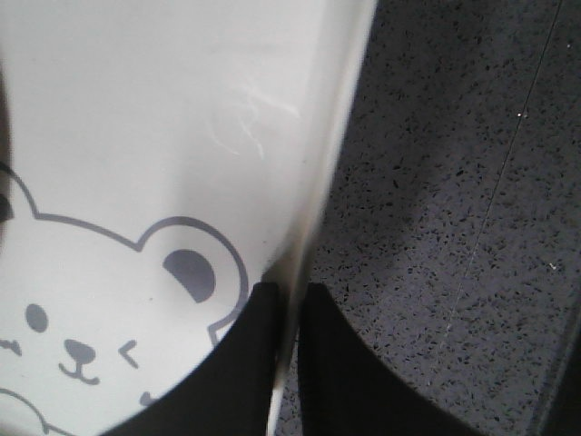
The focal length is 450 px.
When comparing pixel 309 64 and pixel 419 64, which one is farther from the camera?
pixel 419 64

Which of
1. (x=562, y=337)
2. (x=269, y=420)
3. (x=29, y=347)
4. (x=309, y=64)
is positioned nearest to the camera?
(x=269, y=420)

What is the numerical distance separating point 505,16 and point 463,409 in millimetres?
211

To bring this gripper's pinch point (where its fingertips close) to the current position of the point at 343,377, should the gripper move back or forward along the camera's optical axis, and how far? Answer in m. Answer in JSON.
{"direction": "back", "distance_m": 0.047}

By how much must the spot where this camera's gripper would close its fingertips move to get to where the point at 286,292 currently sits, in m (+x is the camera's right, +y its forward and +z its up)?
(-0.001, 0.003, 0.005)

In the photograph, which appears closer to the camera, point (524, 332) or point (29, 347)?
point (29, 347)

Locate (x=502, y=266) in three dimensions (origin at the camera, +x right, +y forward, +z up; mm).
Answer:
(112, 238, -35)

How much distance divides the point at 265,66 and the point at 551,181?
0.188 m

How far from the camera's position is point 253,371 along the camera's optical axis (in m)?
0.074

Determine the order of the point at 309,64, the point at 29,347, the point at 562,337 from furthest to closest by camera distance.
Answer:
the point at 562,337 > the point at 29,347 > the point at 309,64

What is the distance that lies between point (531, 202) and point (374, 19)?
125 mm

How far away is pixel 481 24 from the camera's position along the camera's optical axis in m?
0.243

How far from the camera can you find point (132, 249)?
136 mm

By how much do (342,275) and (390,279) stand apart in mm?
26

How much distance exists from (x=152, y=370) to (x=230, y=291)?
0.041 m

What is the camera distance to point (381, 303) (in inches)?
9.75

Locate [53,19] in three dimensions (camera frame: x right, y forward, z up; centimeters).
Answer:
(-6.2, 11.8, 4.7)

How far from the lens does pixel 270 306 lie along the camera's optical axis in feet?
0.325

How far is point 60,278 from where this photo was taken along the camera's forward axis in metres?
0.145

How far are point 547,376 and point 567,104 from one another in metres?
0.142

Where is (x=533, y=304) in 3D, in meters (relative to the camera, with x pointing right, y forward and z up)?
(0.127, 0.235, -0.054)

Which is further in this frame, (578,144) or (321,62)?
(578,144)

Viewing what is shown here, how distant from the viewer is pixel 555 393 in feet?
0.767

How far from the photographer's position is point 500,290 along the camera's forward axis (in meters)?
0.238

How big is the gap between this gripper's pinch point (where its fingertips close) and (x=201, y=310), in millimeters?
30

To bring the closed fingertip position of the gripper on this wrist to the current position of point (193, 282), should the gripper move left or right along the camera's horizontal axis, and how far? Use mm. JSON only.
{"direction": "left", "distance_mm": 29}

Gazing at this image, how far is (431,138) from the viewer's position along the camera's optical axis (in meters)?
0.245
